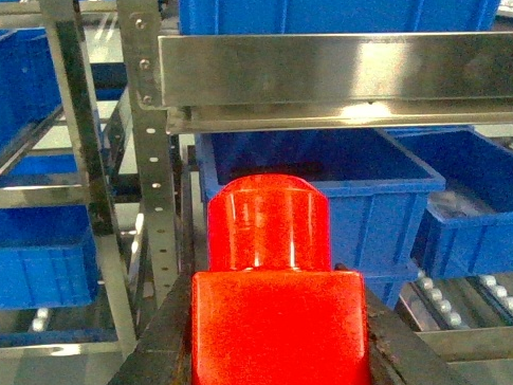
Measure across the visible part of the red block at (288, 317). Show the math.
Real size ≈ 3.1 cm
Edges: (191, 317), (366, 317)
Apparent size = 366 − 191 = 175 px
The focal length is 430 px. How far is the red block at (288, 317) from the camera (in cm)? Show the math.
Depth = focal length × real size / apparent size = 430 × 3.1 / 175 = 7.6 cm
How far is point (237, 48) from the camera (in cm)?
42.0
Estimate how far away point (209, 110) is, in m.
0.491
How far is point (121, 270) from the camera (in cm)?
77.7
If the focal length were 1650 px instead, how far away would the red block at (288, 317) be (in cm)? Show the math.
Depth = focal length × real size / apparent size = 1650 × 3.1 / 175 = 29.2 cm
